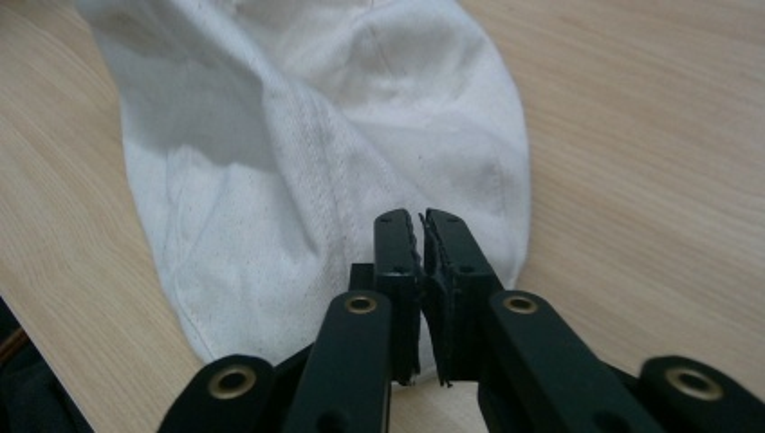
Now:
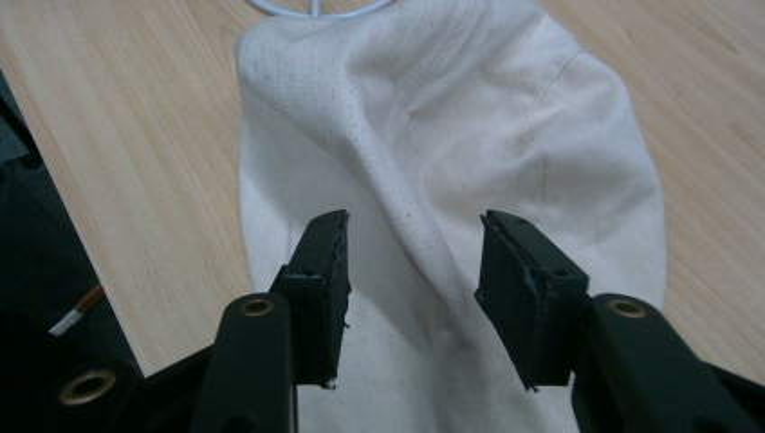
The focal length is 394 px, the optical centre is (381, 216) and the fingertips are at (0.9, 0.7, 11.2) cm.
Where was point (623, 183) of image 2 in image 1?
[453, 39]
